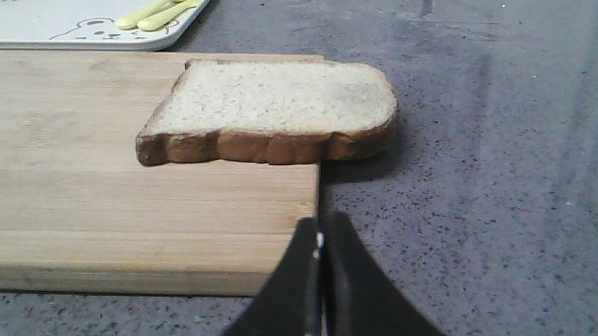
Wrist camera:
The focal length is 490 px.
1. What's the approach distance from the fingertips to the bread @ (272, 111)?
164 mm
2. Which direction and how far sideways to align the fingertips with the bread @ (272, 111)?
30 mm left
